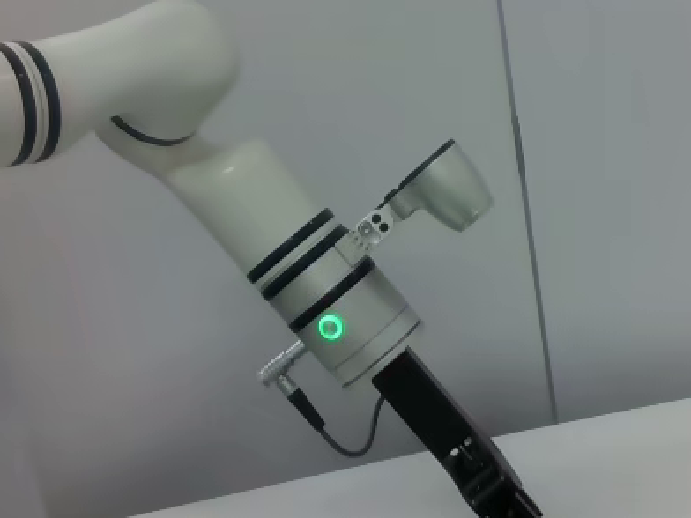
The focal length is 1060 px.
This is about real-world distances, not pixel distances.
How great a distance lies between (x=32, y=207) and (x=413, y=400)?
0.371m

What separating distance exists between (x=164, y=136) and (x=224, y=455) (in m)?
0.396

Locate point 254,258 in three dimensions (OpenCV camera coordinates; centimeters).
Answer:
(-4.4, -0.1, 51.9)

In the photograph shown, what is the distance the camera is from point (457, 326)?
830 millimetres

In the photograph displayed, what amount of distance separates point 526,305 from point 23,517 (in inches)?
16.69

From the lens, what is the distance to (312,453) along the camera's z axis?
2.784 ft

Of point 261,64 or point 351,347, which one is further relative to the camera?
point 261,64

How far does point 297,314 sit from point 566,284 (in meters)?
0.357

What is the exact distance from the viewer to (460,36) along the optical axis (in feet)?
2.470

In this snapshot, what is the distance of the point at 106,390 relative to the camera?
0.823 metres

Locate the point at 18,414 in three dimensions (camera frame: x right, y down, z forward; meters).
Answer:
(-0.242, 0.115, 0.823)

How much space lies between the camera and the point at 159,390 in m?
0.825

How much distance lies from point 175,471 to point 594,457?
325mm

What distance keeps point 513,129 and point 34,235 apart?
35.5 cm

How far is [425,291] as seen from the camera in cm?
81.9

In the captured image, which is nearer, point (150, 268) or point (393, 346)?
point (393, 346)

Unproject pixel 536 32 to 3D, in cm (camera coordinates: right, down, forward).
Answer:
(13.7, -16.3, 75.5)

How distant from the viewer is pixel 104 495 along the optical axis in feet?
2.779

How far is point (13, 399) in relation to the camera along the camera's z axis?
32.28 inches

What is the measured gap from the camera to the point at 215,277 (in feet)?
2.627

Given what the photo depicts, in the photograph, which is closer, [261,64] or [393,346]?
[393,346]
